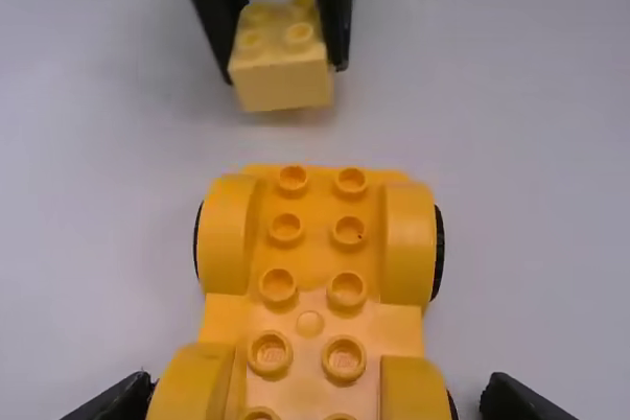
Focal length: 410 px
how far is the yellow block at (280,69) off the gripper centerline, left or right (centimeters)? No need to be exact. Left: 1 cm
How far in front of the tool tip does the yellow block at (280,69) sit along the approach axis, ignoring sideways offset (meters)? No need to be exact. 0.07 m
